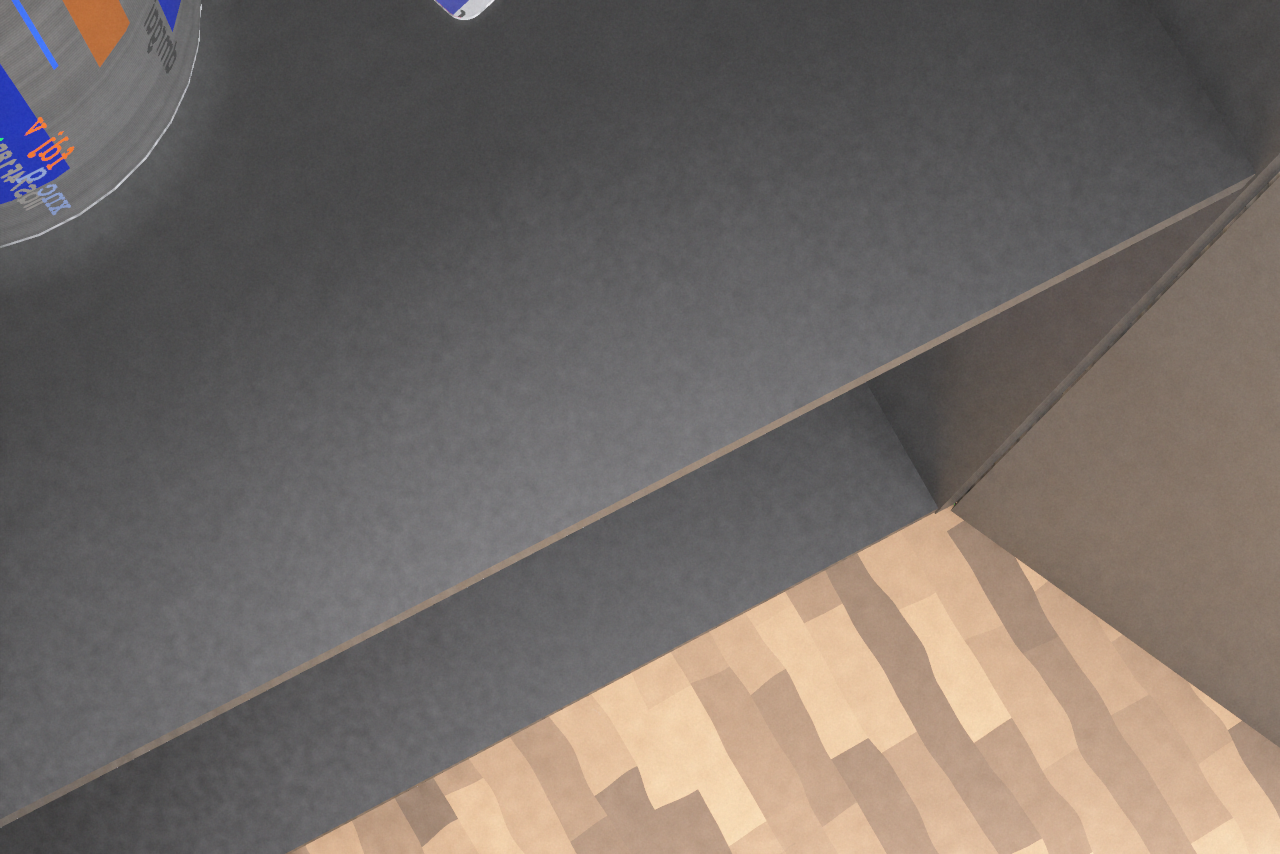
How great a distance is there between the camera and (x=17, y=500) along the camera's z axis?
0.915 ft

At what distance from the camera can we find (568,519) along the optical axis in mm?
281

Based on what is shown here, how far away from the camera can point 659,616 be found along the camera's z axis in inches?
21.27

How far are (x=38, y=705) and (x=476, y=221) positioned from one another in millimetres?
93

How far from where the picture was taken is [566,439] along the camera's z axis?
284 millimetres

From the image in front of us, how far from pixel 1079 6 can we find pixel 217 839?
1.093ft

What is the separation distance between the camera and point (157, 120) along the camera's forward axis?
0.931ft

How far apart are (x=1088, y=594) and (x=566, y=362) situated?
0.948 feet

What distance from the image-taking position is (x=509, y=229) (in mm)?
291

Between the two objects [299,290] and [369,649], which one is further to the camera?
[369,649]

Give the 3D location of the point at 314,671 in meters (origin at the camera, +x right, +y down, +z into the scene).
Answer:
(-0.089, 0.067, 0.533)

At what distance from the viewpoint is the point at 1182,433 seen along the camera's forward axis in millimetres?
405

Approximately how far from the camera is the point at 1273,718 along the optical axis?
1.718 feet

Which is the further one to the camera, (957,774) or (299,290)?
(957,774)

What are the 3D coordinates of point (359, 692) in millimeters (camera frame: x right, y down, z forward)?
(-76, 72, 532)

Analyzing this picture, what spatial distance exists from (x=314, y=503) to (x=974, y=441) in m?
0.248

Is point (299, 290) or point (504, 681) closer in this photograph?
point (299, 290)

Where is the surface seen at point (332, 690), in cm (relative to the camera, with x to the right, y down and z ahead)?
(-8.4, 7.2, 53.2)

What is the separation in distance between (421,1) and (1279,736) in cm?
34.7

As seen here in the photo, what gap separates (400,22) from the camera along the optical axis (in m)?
0.299

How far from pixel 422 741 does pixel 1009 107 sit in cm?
29.1
